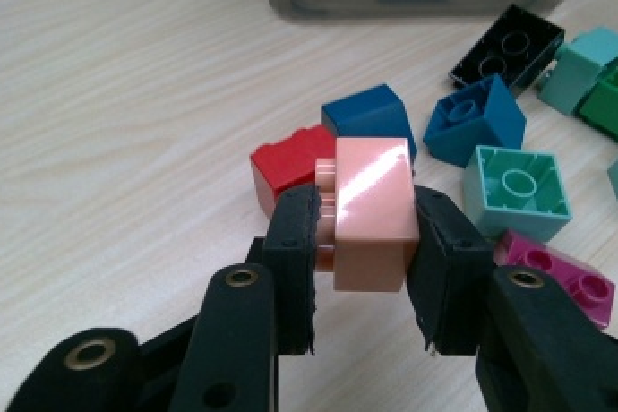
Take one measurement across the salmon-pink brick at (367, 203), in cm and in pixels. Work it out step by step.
Actual size ≈ 4.0 cm
Edges: (367, 138), (367, 291)
Size in pixels = 291 - 138 = 153 px
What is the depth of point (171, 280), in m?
0.148
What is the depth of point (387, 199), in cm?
9.4
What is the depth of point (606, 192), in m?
0.175
